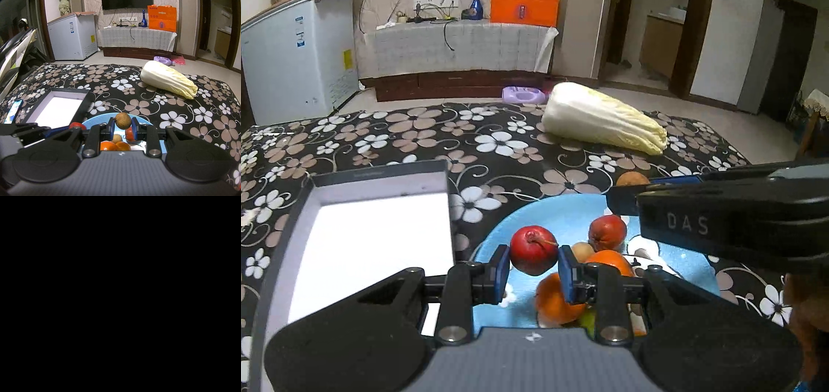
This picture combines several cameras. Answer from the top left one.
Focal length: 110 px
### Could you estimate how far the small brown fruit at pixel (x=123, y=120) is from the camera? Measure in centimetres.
Around 12.7 cm.

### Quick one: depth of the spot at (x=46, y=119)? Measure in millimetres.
About 282 mm.

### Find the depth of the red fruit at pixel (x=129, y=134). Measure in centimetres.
Close to 21.2 cm.

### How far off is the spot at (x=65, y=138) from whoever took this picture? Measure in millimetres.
Around 70 mm.

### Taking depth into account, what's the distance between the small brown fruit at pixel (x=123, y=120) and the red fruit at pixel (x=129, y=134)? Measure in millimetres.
Looks like 100 mm.

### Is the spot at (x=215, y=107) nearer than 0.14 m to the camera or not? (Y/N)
N

